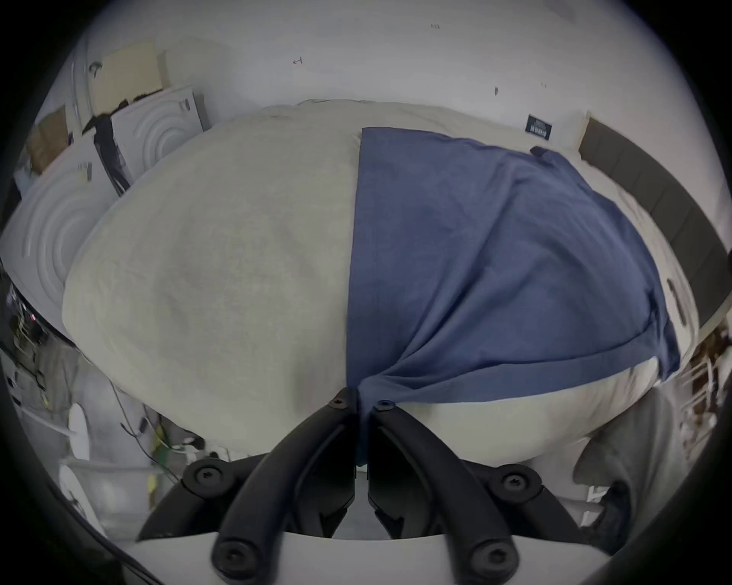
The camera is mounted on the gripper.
camera proximity the shirt near x=495, y=257 vs the spot at x=456, y=207	The shirt near x=495, y=257
the spot at x=279, y=365 observed depth	4.9 in
farther object (the spot at x=332, y=145 | the spot at x=434, y=436)	The spot at x=332, y=145
Distance (the spot at x=332, y=145, the shirt near x=495, y=257)	12.0 in
